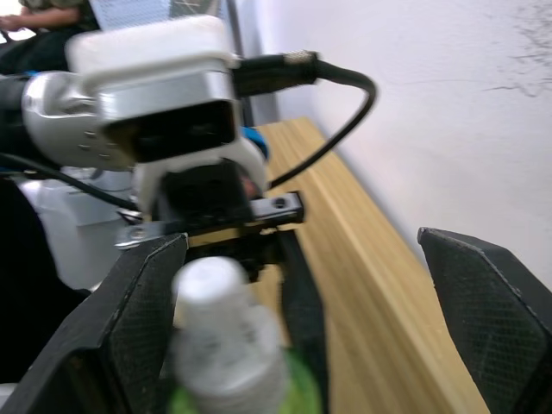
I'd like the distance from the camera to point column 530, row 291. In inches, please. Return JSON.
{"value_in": 2.5}
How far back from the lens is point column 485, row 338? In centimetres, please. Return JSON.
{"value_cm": 7.1}
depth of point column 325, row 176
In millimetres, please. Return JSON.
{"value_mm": 504}
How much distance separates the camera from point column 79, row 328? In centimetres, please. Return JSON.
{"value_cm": 6.0}
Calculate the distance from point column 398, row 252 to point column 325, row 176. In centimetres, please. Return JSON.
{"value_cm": 17.2}
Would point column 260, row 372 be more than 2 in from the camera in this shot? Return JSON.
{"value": true}
